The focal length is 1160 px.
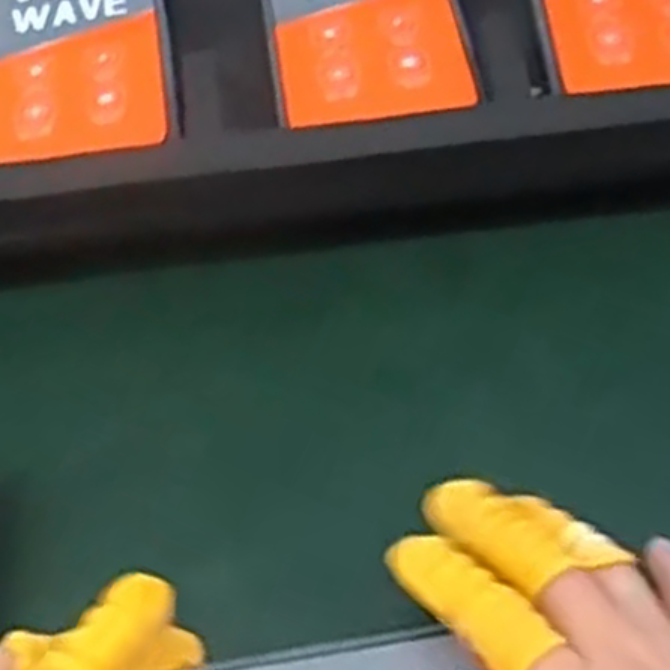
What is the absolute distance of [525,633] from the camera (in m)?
0.304

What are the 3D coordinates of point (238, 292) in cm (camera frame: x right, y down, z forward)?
(-3.7, -1.7, 44.6)

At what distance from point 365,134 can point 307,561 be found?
0.156m

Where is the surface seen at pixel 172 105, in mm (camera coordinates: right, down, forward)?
(-63, -89, 449)

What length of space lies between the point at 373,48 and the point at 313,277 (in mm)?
97

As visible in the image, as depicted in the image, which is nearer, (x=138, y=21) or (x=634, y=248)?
(x=634, y=248)

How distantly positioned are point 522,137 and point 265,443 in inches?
5.64

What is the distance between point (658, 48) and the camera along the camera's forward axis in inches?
17.57

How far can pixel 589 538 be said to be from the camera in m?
0.334

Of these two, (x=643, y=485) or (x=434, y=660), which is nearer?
(x=434, y=660)

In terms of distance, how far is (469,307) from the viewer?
1.403 feet

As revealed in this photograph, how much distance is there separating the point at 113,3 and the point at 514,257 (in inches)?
8.20

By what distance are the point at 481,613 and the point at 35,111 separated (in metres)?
0.269

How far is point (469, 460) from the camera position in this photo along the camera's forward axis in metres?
0.395

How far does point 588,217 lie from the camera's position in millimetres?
444

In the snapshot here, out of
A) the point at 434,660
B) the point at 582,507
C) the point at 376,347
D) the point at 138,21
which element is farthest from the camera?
the point at 138,21

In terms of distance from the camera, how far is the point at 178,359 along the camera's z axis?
1.432ft

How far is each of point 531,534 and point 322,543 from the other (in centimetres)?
8.3

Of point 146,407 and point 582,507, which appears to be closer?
point 582,507

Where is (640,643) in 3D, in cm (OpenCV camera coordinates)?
(7.8, 7.9, 29.8)

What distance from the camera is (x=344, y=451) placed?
16.01 inches

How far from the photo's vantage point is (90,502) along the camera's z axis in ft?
1.331

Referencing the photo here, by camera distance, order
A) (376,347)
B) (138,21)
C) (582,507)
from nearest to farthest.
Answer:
(582,507), (376,347), (138,21)
